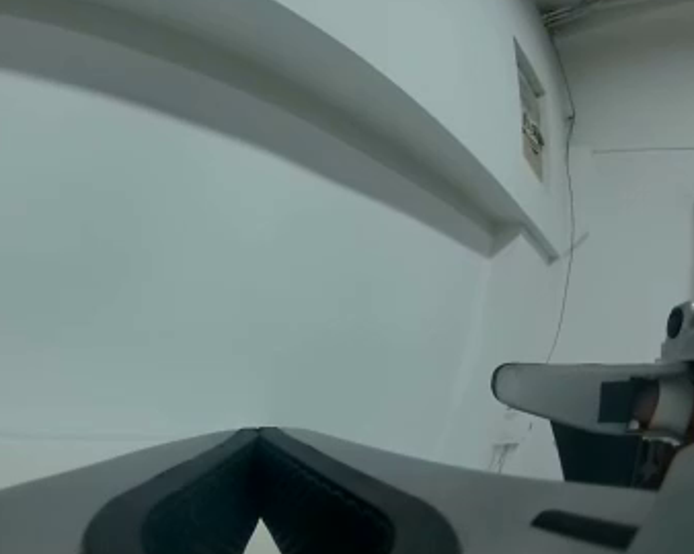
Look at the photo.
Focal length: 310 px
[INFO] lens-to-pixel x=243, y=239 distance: 0.526 m
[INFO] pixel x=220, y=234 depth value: 0.493 m
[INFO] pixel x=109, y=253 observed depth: 0.364 m
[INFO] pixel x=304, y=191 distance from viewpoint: 0.615 m
